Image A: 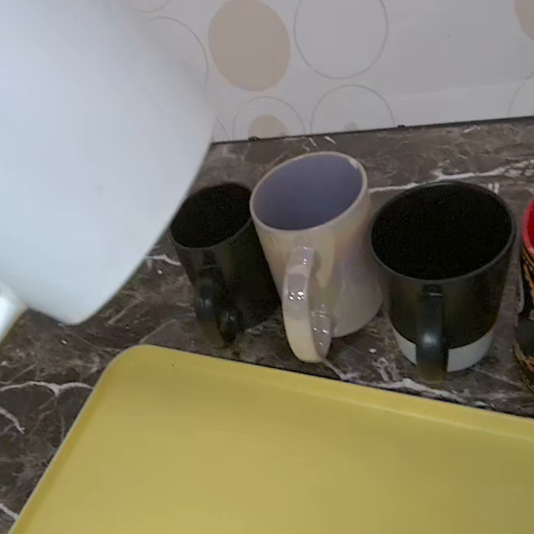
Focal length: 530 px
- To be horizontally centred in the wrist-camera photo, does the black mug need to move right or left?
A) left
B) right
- A
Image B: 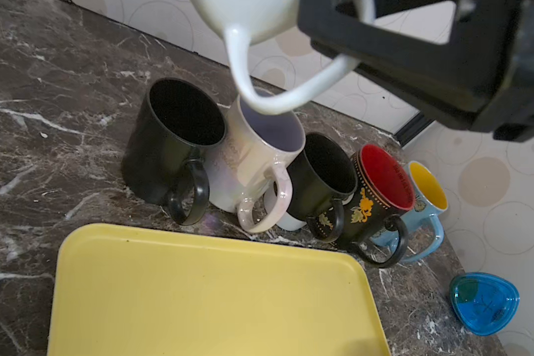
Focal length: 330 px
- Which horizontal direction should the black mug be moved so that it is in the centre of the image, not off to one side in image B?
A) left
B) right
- B
